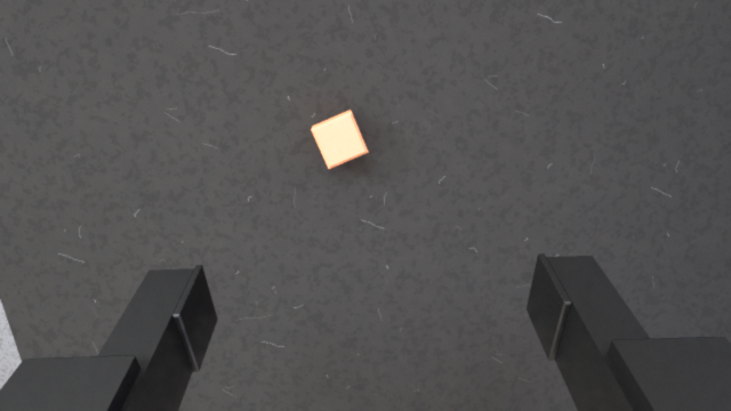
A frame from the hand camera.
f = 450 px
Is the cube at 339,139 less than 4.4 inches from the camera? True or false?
False
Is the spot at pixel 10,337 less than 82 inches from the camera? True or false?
True
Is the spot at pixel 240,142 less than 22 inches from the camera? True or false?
True
